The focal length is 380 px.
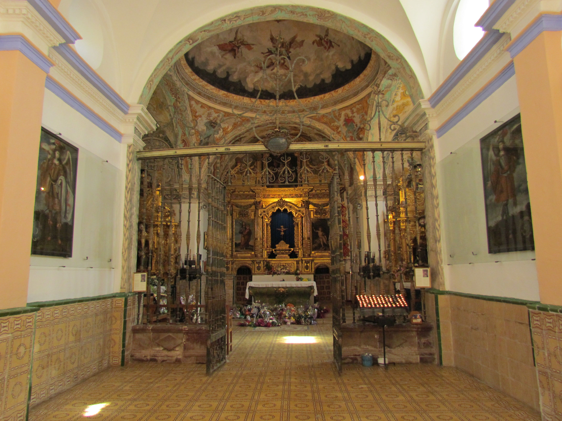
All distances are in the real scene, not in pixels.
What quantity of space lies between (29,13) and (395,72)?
600 cm

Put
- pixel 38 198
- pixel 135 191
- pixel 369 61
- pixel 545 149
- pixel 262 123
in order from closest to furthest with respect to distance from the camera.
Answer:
pixel 545 149 < pixel 38 198 < pixel 135 191 < pixel 369 61 < pixel 262 123

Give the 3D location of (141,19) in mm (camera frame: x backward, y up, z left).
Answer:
(-6547, 3272, 2400)

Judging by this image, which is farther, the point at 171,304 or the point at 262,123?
the point at 262,123

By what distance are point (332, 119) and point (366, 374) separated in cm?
987

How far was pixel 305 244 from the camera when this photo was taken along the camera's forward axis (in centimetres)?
1611

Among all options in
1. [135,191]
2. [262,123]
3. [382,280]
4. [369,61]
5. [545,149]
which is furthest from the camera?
[262,123]

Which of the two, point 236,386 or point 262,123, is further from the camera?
point 262,123

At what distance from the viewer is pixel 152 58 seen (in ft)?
22.6

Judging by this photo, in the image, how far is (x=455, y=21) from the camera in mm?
5875

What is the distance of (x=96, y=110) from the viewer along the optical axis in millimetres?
5836

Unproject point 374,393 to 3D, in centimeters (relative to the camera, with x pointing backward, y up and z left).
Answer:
(-469, -225, -115)

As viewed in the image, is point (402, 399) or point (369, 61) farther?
point (369, 61)

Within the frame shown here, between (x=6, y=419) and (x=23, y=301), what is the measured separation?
1051mm

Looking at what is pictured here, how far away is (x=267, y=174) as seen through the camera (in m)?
7.32

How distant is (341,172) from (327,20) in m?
8.56

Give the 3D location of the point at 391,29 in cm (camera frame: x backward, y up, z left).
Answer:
(-679, 322, -197)

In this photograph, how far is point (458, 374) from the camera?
17.6 feet

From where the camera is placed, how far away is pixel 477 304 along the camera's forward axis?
5.09 metres

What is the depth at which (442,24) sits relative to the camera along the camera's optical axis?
20.1 ft

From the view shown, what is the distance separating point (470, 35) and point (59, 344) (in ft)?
23.6

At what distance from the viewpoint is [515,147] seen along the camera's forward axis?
14.0 ft

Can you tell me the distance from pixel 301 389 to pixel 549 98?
4.22 m
